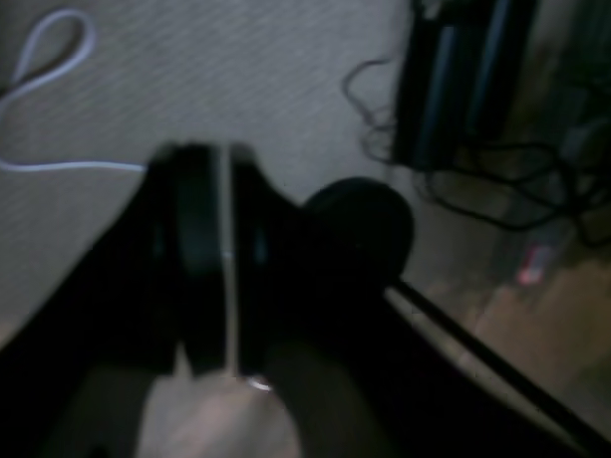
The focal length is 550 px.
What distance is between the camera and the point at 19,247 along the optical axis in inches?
12.15

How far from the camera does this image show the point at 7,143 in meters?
0.28

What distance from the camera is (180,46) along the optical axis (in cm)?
31.4

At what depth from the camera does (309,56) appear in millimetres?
360

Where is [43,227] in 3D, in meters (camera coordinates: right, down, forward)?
(-0.160, -0.001, 0.313)

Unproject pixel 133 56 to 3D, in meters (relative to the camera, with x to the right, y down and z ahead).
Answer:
(-0.099, -0.099, 0.301)

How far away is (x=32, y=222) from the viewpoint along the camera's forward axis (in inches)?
12.11

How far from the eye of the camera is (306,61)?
0.36 m

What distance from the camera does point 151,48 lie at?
1.001 ft

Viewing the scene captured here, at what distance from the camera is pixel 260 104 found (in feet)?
1.17

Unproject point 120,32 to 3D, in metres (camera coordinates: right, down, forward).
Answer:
(-0.104, -0.110, 0.292)

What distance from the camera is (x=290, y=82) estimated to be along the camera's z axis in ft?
1.18
